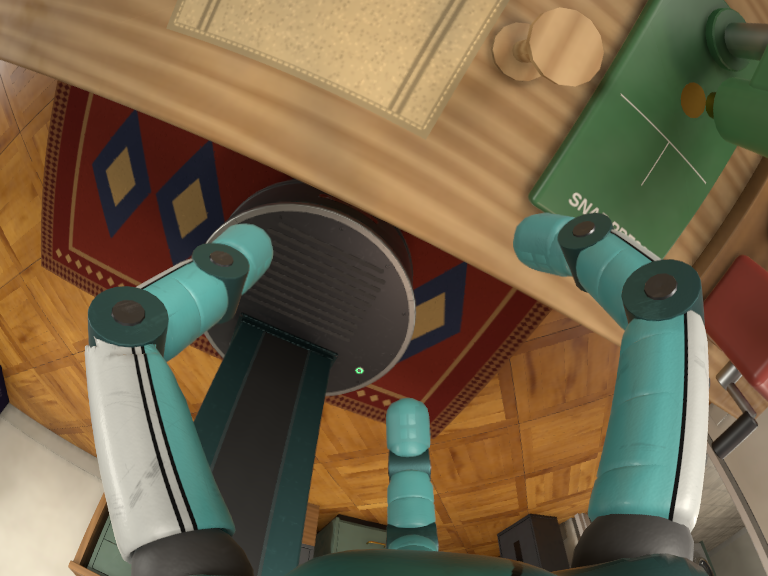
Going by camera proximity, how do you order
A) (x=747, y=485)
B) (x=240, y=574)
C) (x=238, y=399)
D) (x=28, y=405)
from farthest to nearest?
1. (x=28, y=405)
2. (x=747, y=485)
3. (x=238, y=399)
4. (x=240, y=574)

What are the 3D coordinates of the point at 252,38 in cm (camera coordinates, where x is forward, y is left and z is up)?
(16.7, 6.8, 12.9)

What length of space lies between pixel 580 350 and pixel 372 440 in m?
0.868

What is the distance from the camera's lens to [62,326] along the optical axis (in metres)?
1.244

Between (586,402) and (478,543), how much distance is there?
1.380 m

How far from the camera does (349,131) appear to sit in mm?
194

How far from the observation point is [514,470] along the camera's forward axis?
1624 millimetres

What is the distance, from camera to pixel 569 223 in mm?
105

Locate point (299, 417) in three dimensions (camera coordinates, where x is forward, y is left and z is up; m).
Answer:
(0.733, 0.166, -0.255)

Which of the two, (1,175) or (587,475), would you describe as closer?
(1,175)

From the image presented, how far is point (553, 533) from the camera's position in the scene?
1.811 metres

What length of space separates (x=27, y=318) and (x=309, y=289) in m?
1.484

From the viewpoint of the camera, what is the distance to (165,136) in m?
0.889

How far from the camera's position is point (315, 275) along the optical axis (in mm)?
820

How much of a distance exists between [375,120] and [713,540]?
5999 mm

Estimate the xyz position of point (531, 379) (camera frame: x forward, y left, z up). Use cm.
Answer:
(131.5, -52.9, -32.8)

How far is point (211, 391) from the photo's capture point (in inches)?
26.50

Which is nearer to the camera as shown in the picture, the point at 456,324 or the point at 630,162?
the point at 630,162

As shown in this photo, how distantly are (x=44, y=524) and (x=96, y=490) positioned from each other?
408mm

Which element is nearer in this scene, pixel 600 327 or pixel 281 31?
pixel 281 31

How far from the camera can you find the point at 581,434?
1.499 metres

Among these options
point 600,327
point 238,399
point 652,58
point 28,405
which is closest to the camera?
point 652,58

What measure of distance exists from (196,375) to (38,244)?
2.648ft
